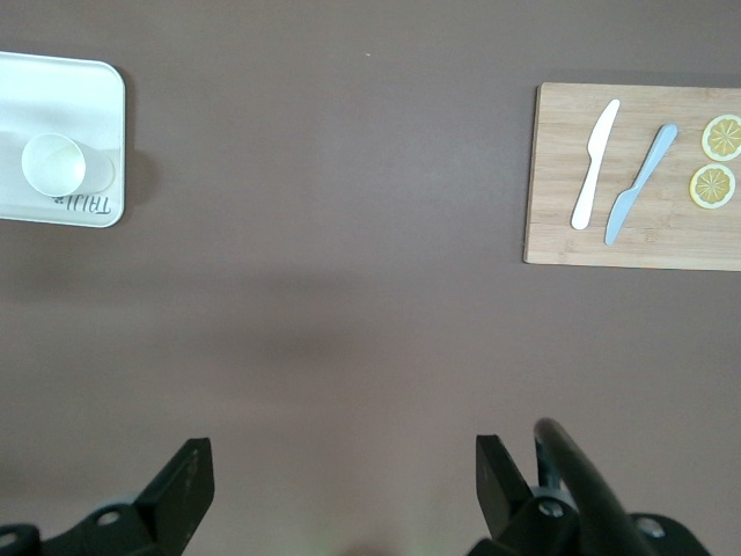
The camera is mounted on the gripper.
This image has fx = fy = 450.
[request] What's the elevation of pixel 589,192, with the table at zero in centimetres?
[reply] 1.6 centimeters
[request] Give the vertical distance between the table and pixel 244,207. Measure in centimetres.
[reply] 0.0 centimeters
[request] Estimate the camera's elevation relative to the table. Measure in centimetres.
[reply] 63.2 centimeters
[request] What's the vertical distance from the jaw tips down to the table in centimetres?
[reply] 47.9 centimeters
